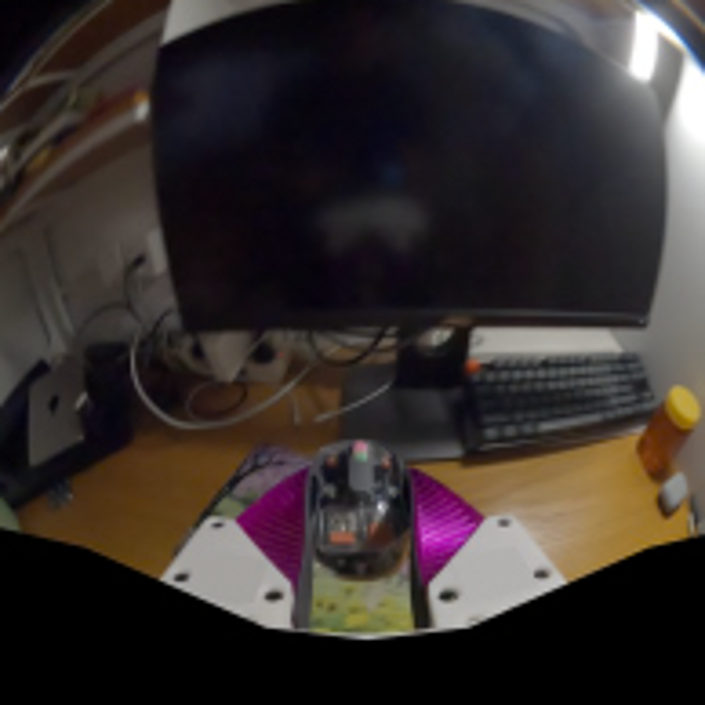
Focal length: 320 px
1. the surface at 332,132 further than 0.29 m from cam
No.
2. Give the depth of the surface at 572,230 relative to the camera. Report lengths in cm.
Approx. 23.1 cm.
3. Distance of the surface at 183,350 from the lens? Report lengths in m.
Approx. 0.539 m.
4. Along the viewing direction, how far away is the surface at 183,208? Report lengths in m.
Approx. 0.234 m.
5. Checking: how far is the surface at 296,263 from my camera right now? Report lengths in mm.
Approx. 263 mm.
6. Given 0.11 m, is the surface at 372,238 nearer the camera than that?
No.
